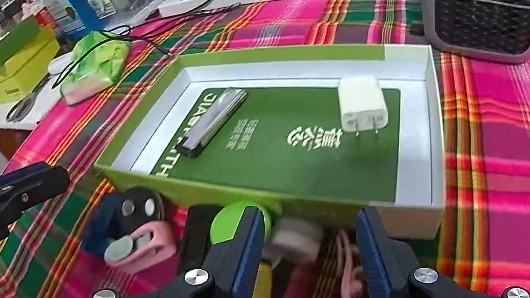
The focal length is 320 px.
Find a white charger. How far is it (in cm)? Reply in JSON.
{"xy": [361, 104], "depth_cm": 21.6}
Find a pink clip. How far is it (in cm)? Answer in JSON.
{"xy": [154, 242], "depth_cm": 16.7}
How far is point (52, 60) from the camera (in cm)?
47.8
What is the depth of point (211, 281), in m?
0.074
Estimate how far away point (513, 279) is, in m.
0.130
